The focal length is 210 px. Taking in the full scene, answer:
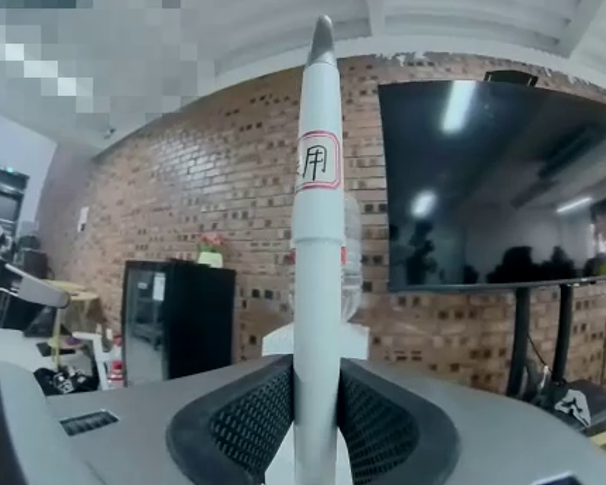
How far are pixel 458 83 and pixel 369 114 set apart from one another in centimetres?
56.8

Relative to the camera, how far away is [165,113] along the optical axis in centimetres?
175.4

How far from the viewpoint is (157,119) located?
1792mm

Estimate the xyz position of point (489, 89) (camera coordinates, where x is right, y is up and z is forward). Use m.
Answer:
(0.664, 0.556, 0.500)

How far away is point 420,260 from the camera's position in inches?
20.86

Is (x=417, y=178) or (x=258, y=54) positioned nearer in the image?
(x=417, y=178)

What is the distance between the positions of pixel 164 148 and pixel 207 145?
0.575 metres

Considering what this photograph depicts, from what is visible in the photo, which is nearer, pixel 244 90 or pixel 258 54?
pixel 244 90

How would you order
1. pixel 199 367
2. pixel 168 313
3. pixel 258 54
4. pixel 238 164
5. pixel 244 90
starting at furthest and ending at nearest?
pixel 258 54
pixel 244 90
pixel 238 164
pixel 199 367
pixel 168 313

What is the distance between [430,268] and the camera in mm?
517

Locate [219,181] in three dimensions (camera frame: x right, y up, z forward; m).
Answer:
(-0.546, 0.395, 1.308)

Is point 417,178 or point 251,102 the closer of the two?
point 417,178

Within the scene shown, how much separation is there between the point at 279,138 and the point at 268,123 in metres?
0.174

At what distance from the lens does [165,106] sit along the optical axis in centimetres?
179.4

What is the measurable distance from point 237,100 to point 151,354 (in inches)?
66.58

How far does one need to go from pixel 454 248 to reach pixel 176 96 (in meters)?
2.611

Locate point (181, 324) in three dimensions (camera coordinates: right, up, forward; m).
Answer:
(-0.487, -0.326, 0.759)

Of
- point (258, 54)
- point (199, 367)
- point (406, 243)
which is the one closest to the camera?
point (406, 243)

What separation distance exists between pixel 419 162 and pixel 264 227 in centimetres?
81.6

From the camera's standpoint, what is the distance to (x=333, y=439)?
3.24 inches

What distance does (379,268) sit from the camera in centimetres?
91.8

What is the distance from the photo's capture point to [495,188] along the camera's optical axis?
0.476 m

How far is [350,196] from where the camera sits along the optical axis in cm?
69.3
